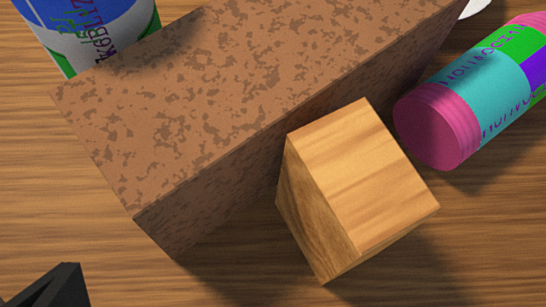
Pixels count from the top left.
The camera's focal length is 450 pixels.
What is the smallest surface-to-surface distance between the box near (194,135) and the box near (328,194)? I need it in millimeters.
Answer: approximately 7 mm
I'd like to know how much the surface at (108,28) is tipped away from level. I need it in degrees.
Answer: approximately 90 degrees
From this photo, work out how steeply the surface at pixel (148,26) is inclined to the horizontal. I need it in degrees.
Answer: approximately 90 degrees
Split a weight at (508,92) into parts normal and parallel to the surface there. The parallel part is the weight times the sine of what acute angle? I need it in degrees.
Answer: approximately 29 degrees
